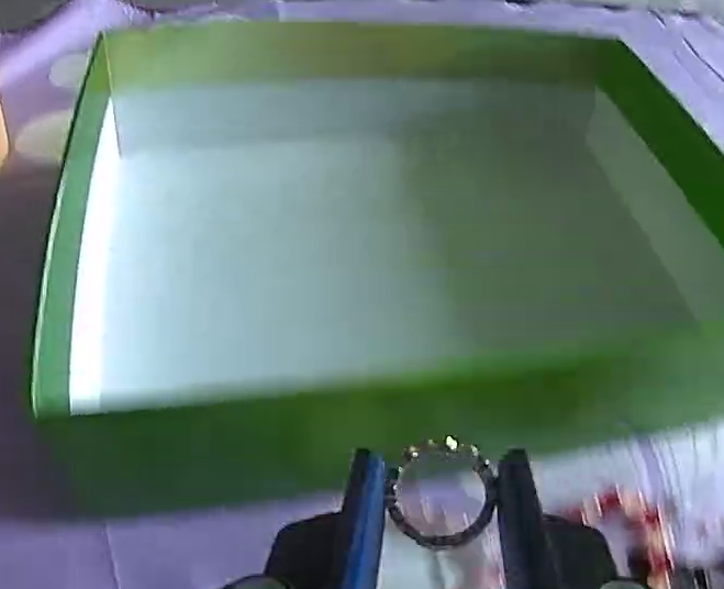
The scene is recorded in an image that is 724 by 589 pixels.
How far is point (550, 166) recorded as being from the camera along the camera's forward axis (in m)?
0.366

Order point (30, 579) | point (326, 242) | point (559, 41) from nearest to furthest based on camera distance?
point (30, 579)
point (326, 242)
point (559, 41)

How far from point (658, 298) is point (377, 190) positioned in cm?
14.9

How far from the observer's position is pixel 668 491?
23.8 cm

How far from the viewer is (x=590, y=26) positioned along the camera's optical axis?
0.519m

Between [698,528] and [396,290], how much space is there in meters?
0.161

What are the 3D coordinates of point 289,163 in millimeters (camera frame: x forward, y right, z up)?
(344, -38, 68)

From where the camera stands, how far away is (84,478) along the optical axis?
7.29 inches

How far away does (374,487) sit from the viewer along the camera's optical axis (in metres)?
0.112

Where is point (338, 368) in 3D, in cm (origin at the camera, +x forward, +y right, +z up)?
(26.3, -0.9, -2.9)

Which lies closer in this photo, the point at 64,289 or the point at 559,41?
the point at 64,289

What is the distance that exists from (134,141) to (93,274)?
0.330 feet

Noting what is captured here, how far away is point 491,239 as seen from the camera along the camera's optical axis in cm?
32.1

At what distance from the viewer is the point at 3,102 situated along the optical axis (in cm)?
36.6

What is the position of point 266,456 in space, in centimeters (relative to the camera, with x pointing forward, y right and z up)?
(19.4, -2.9, -4.7)

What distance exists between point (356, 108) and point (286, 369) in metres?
0.156

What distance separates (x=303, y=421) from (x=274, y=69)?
7.97 inches

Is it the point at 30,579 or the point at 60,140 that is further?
the point at 60,140

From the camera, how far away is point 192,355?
0.259m

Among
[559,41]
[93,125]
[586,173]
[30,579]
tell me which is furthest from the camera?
[586,173]

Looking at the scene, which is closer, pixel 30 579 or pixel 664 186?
pixel 30 579

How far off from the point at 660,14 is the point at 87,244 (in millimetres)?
569

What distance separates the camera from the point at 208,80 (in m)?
0.316
